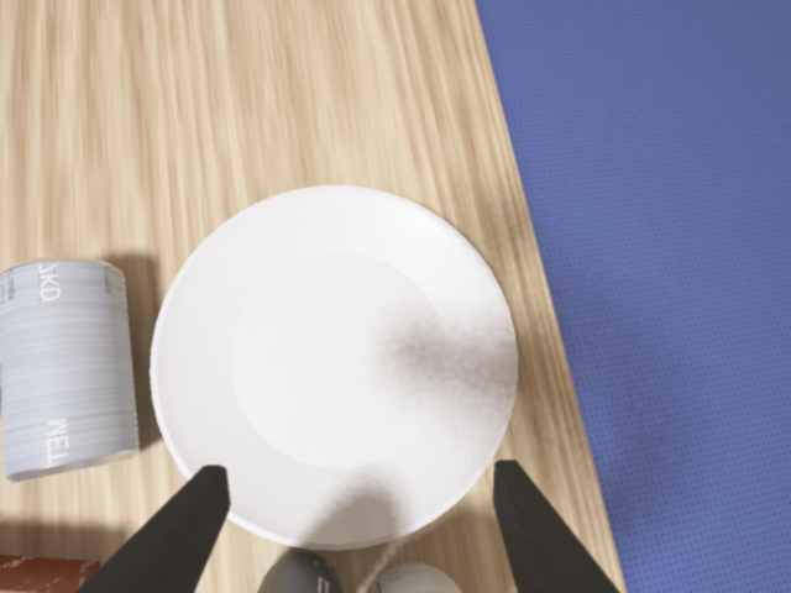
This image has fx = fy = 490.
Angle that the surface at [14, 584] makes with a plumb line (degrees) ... 2
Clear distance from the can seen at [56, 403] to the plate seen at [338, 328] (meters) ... 0.010
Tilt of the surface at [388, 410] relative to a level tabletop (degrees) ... 0
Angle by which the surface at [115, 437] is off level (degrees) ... 61
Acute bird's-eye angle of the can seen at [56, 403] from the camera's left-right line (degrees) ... 78
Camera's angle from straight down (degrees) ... 16
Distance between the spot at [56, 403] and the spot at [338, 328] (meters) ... 0.172
